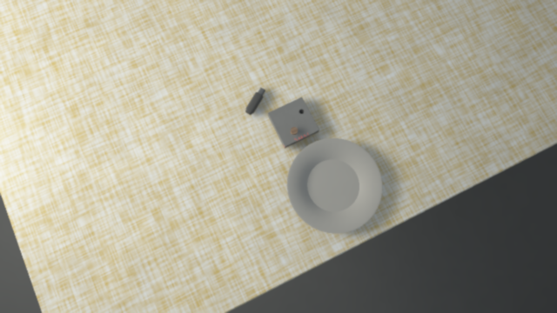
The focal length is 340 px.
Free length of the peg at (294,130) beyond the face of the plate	0.7 cm
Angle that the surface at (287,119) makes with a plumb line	90 deg
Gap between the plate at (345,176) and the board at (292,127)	1.4 cm
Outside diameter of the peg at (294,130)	1.1 cm
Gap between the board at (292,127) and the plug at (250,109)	2.1 cm
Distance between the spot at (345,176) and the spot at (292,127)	11.5 cm
